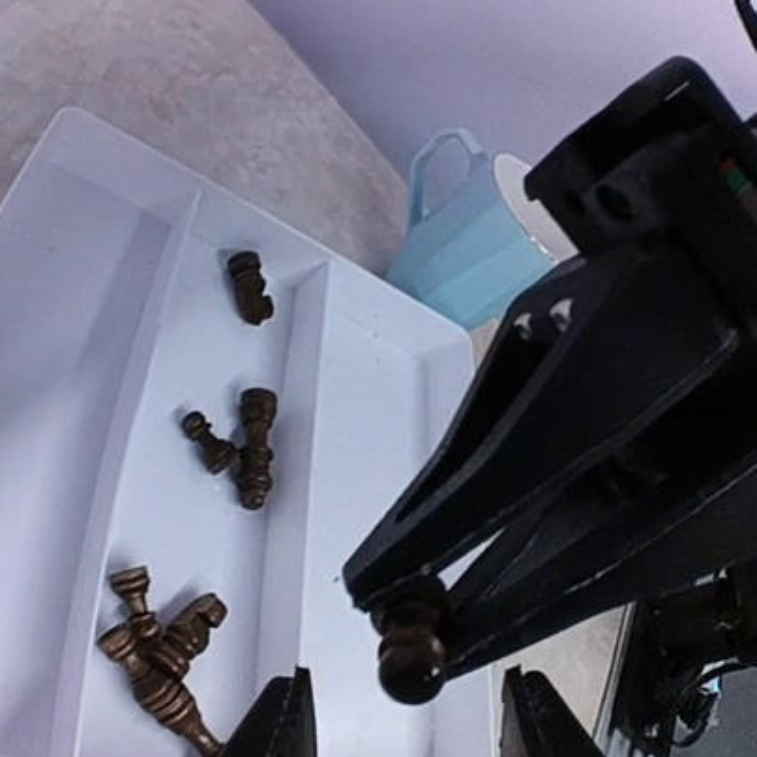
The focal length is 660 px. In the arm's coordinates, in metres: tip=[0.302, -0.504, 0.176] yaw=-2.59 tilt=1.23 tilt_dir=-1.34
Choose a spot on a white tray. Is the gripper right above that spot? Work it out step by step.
White tray: at (42, 471)
Going straight down, the gripper lands at: (387, 705)
Error right in the picture ≈ -0.041 m
Error up in the picture ≈ 0.092 m
Picture right, in the arm's axes = (cos(yaw), sin(yaw)) = (cos(-2.59), sin(-2.59)) = (-0.852, -0.524)
Picture up, in the arm's axes = (-sin(yaw), cos(yaw)) = (0.524, -0.852)
Move = error right · picture right + error up · picture up = -0.041 · (-0.852, -0.524) + 0.092 · (0.524, -0.852) = (0.083, -0.057) m
Target = tip + move = (0.302, -0.504) + (0.083, -0.057) = (0.385, -0.561) m
Distance to move = √(0.083² + (-0.057)²) = 0.101 m
Lined up (within 0.02 m)? 0.101 ≥ 0.02, so no
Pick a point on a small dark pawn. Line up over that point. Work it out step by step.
Small dark pawn: at (220, 452)
Going straight down, the gripper lands at: (387, 705)
Error right in the picture ≈ 0.029 m, after correcting for the viewing angle (in raw pixels, the point is left of the landing spot)
Error up in the picture ≈ 0.124 m
Picture right, in the arm's axes = (cos(yaw), sin(yaw)) = (cos(-2.59), sin(-2.59)) = (-0.852, -0.524)
Picture up, in the arm's axes = (-sin(yaw), cos(yaw)) = (0.524, -0.852)
Move = error right · picture right + error up · picture up = 0.029 · (-0.852, -0.524) + 0.124 · (0.524, -0.852) = (0.040, -0.121) m
Target = tip + move = (0.302, -0.504) + (0.040, -0.121) = (0.342, -0.625) m
Distance to move = √(0.040² + (-0.121)²) = 0.127 m
Lined up already (within 0.02 m)? 0.127 ≥ 0.02, so no
